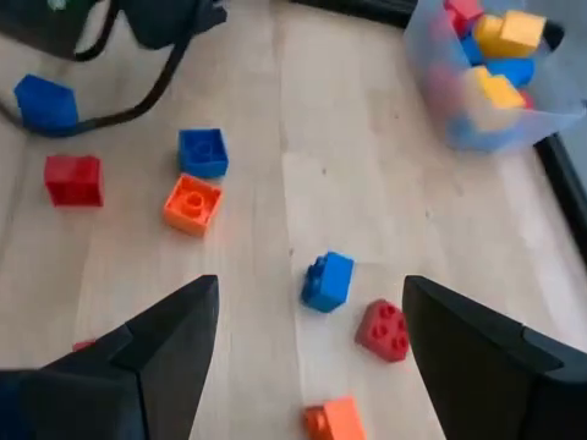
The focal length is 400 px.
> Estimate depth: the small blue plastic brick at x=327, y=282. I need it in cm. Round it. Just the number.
26
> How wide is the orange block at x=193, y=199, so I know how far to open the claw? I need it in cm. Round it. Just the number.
3
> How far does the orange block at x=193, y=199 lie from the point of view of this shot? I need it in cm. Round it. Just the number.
28
